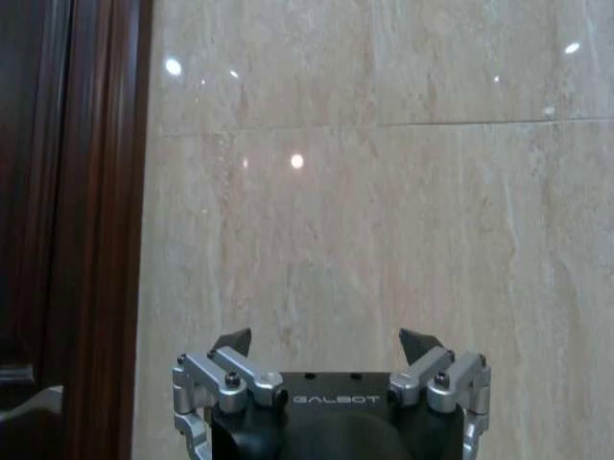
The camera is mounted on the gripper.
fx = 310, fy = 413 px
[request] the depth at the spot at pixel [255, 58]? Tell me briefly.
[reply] Looks like 32.6 cm.
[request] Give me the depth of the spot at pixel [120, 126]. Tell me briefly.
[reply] Roughly 30.8 cm.
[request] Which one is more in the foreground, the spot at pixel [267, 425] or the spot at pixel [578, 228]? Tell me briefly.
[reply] The spot at pixel [267, 425] sits closer.
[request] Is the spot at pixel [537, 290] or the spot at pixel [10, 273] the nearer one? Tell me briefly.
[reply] It's the spot at pixel [537, 290].
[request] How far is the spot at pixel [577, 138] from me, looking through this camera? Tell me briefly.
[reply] 29.6 cm, roughly.
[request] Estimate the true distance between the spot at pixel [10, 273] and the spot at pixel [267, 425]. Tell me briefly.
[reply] Roughly 48.3 cm.
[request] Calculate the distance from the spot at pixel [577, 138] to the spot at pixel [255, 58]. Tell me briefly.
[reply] Somewhere around 32.1 cm.
